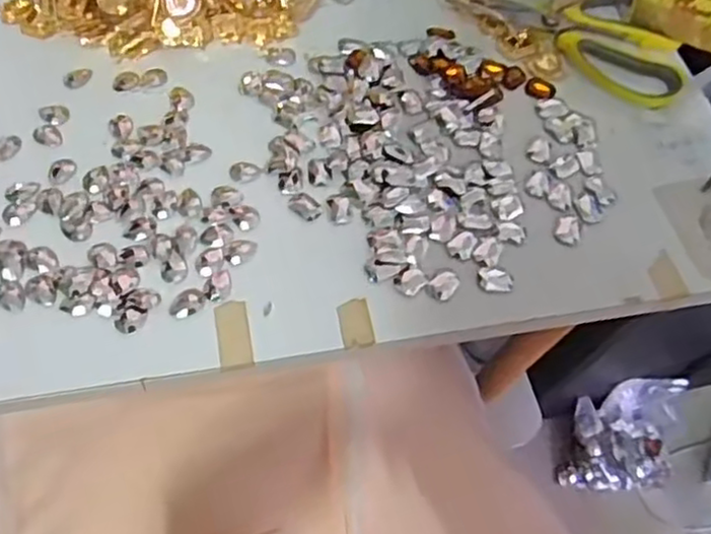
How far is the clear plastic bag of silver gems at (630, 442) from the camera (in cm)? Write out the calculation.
Edge pixels: (555, 468), (669, 467)
Actual size ~ 12.6 cm
Size in the image = sqrt((669 - 555)**2 + (468 - 467)**2) = 114 px
Focal length ~ 680 px
Distance from the camera = focal length * actual size / size in the image = 680 * 12.6 / 114 = 75.2 cm
